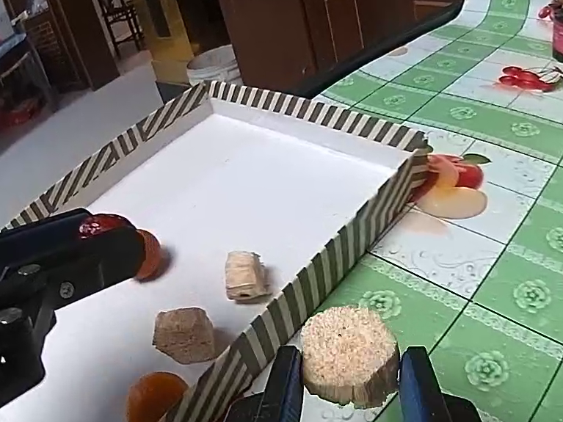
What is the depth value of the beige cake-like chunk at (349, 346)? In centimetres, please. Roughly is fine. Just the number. 12
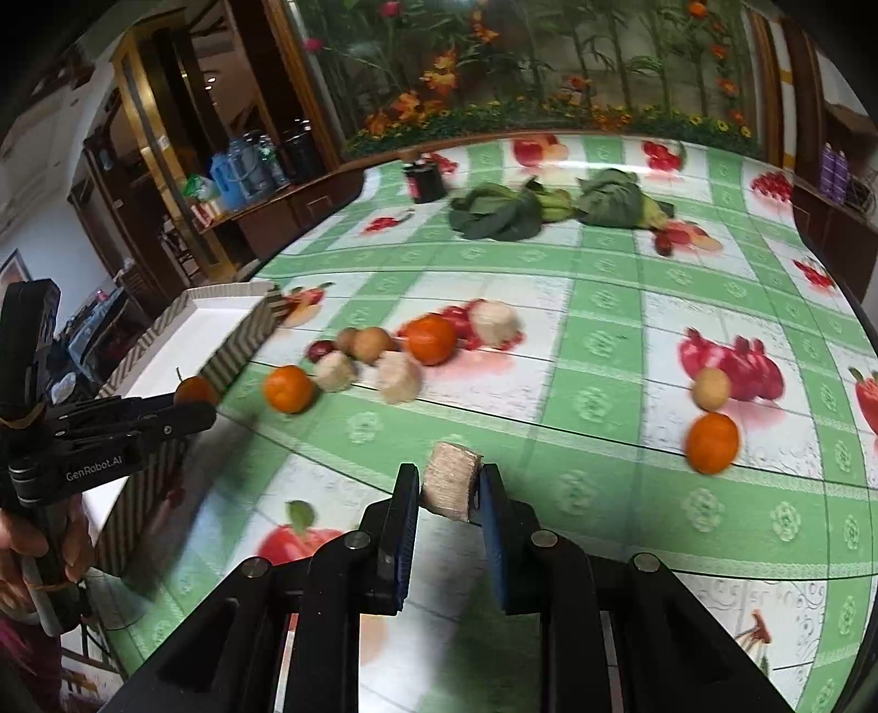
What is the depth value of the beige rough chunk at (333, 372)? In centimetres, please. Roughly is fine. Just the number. 22
